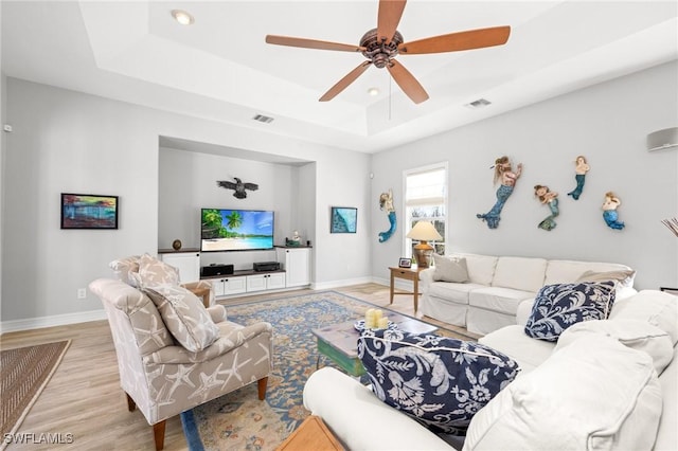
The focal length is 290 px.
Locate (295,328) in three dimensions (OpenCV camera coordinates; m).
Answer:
(-0.52, 1.22, 3.42)

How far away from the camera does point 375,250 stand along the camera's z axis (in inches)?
252

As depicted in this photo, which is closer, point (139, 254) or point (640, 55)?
point (640, 55)

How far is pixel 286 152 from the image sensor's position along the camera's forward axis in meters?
5.33

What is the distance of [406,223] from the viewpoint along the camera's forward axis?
5695 millimetres

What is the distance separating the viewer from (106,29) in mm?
2740

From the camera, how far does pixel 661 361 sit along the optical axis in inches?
38.0

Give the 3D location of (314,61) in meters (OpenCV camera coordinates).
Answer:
(-0.31, -2.01, 3.56)

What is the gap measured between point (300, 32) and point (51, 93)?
10.3ft

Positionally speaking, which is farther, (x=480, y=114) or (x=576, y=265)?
(x=480, y=114)

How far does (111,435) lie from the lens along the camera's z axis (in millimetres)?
1703

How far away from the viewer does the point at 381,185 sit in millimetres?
6238

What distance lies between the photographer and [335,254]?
5980 millimetres

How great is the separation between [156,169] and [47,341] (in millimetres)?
2334

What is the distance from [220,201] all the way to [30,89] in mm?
2690

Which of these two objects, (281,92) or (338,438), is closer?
(338,438)

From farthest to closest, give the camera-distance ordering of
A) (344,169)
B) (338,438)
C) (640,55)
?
(344,169) > (640,55) > (338,438)

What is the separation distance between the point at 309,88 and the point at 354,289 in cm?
362

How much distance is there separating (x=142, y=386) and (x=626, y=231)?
4.46 meters

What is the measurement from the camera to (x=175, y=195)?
4.93m

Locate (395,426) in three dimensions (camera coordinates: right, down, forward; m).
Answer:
(0.16, 0.56, 0.81)

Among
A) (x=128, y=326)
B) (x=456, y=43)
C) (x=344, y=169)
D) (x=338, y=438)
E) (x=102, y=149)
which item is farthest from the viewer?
(x=344, y=169)

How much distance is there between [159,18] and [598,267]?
5108 millimetres
